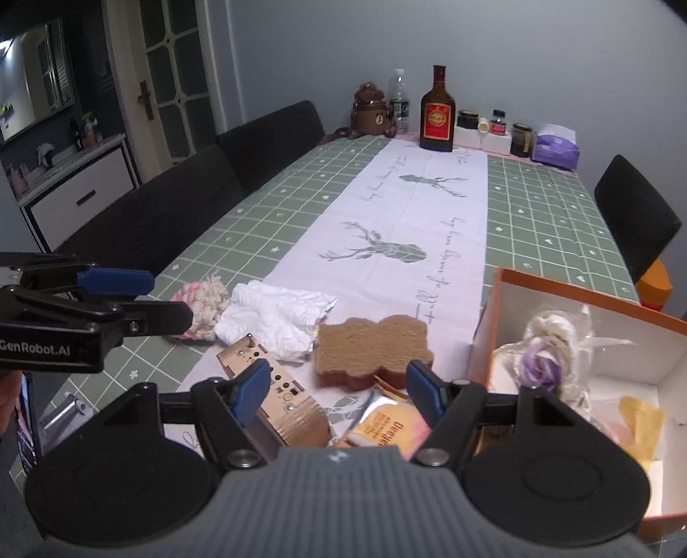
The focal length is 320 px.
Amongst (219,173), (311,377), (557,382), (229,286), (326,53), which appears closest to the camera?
(557,382)

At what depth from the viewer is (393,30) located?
749mm

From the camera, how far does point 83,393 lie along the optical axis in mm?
313

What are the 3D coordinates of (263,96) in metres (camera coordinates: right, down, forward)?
(-0.298, -0.749, 1.066)

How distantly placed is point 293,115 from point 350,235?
531 mm

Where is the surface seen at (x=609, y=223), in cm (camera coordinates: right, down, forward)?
(66.2, -15.9, 57.0)

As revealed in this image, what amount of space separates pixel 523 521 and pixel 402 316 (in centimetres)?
31.7

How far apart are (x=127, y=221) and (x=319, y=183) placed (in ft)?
1.352

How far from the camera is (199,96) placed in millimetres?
1263

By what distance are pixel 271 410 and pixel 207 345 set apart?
0.184m

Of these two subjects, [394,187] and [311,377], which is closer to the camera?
[311,377]

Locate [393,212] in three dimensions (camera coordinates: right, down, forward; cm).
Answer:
(9.9, -14.0, 57.6)

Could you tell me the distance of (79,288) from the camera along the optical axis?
16.0cm

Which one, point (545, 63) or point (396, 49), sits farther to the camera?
point (396, 49)

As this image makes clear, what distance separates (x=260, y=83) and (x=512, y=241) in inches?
42.35

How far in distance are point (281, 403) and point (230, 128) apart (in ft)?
4.329

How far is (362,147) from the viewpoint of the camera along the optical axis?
0.859 metres

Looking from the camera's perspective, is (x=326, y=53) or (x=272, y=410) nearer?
(x=272, y=410)

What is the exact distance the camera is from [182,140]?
1.496 meters

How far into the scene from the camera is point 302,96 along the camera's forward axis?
3.340 ft

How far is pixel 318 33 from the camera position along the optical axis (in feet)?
2.716

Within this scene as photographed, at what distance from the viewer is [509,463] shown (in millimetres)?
51

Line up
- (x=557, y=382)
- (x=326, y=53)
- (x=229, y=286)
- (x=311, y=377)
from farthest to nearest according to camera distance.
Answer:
1. (x=326, y=53)
2. (x=229, y=286)
3. (x=311, y=377)
4. (x=557, y=382)
